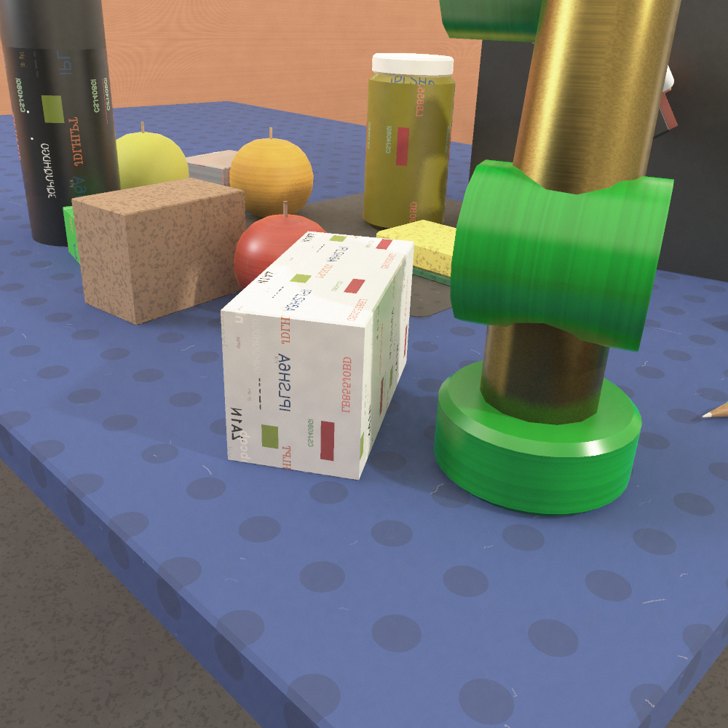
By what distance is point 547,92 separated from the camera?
0.277 metres

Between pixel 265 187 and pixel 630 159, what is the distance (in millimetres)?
446

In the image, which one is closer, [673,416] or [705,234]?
[673,416]

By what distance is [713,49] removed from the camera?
539mm

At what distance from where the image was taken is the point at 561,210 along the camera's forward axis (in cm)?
27.0

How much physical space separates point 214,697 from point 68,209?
0.748 metres

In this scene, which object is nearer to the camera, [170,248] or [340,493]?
[340,493]

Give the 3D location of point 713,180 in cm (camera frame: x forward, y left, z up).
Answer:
(57.0, -26.7, 14.0)

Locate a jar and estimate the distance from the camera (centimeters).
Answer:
[408, 139], 64.0 centimeters

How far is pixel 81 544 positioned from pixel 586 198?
1262 millimetres

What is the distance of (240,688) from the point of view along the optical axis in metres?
0.247

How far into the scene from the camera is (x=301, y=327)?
29.9 centimetres

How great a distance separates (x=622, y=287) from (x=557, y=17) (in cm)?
10.4

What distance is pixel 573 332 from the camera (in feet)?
0.938

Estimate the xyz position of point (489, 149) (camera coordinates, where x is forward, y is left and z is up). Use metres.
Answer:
(0.647, -0.109, 0.186)

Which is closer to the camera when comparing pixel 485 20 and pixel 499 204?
pixel 499 204

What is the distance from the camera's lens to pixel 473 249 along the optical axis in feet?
0.917

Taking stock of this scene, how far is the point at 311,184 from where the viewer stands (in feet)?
2.306
